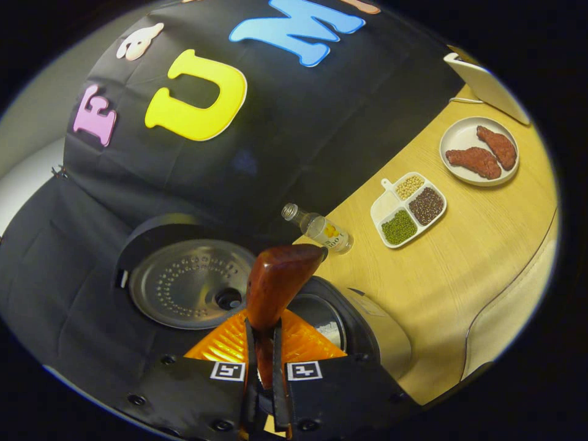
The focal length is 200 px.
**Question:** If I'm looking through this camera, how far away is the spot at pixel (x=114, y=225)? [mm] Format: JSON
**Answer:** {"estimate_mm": 590}

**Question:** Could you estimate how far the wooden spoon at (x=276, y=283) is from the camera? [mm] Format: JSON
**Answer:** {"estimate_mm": 83}

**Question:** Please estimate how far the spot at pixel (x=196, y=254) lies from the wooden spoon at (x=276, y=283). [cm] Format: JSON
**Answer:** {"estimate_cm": 14.3}

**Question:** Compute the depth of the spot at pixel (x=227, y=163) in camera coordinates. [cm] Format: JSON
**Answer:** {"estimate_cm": 54.1}

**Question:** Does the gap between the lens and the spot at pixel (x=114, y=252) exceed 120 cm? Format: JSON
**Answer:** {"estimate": false}

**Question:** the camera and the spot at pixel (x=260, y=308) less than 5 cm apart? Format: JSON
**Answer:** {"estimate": false}

